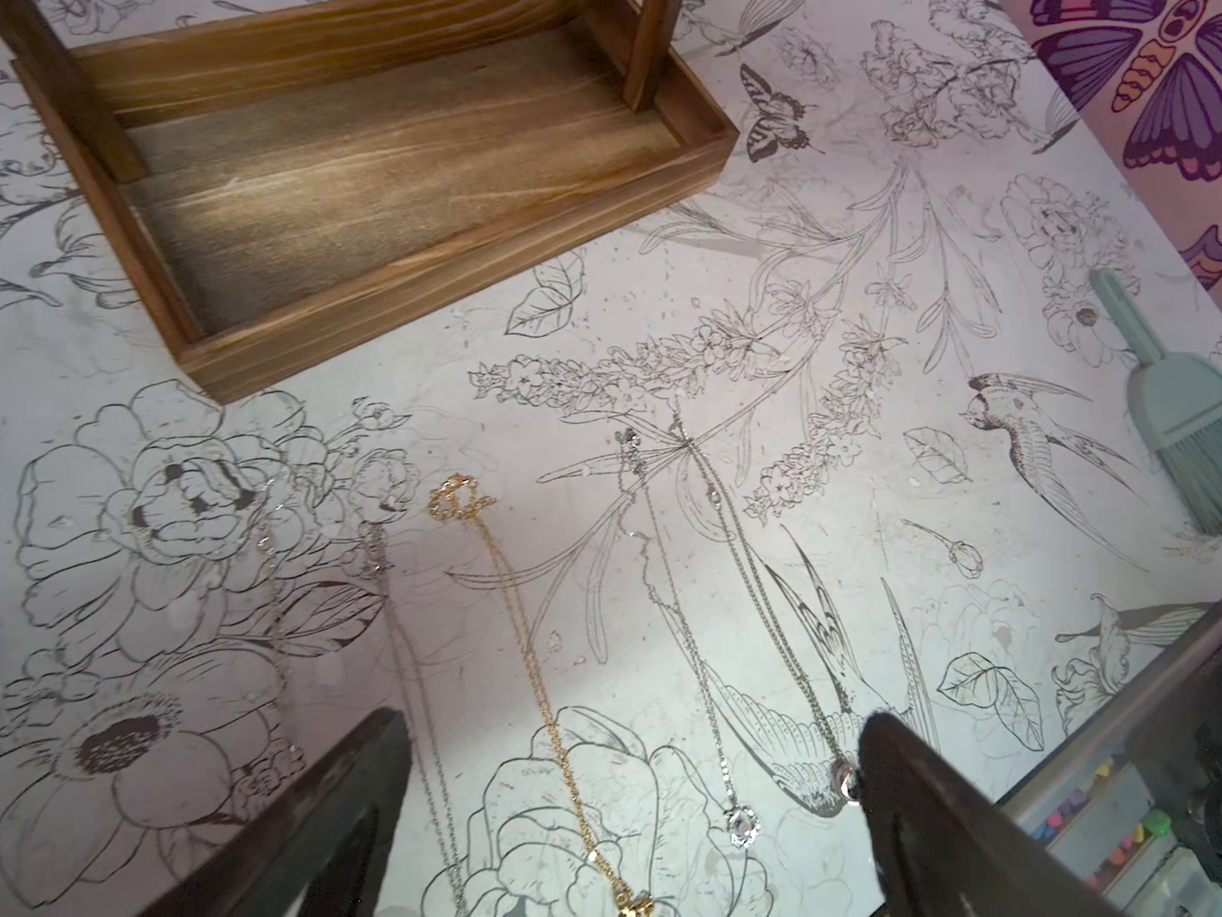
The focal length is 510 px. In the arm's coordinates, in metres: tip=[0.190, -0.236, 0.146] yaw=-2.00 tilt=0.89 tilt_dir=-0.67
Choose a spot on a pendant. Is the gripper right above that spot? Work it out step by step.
Pendant: at (740, 819)
Spot straight below the gripper: (549, 701)
Error right in the picture ≈ 0.086 m
Error up in the picture ≈ -0.045 m
Picture right, in the arm's axes = (cos(yaw), sin(yaw)) = (cos(-2.00), sin(-2.00)) = (-0.416, -0.909)
Picture up, in the arm's axes = (-sin(yaw), cos(yaw)) = (0.909, -0.416)
Move = error right × picture right + error up × picture up = 0.086 × (-0.416, -0.909) + (-0.045) × (0.909, -0.416) = (-0.077, -0.059) m
Goal = tip + move = (0.190, -0.236) + (-0.077, -0.059) = (0.113, -0.295) m
Length of the move = √((-0.077)² + (-0.059)²) = 0.097 m
Lined up (within 0.02 m)? 0.097 ≥ 0.02, so no
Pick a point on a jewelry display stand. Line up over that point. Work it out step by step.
Jewelry display stand: at (328, 163)
Spot straight below the gripper: (549, 701)
Error right in the picture ≈ -0.130 m
Error up in the picture ≈ 0.243 m
Picture right, in the arm's axes = (cos(yaw), sin(yaw)) = (cos(-2.00), sin(-2.00)) = (-0.416, -0.909)
Picture up, in the arm's axes = (-sin(yaw), cos(yaw)) = (0.909, -0.416)
Move = error right × picture right + error up × picture up = -0.130 × (-0.416, -0.909) + 0.243 × (0.909, -0.416) = (0.275, 0.017) m
Goal = tip + move = (0.190, -0.236) + (0.275, 0.017) = (0.465, -0.219) m
Length of the move = √(0.275² + 0.017²) = 0.276 m
Lined up to begin with (within 0.02 m)? 0.276 ≥ 0.02, so no
